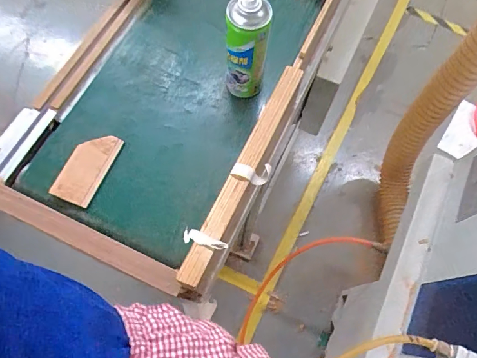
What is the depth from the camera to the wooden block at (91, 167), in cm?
58.1
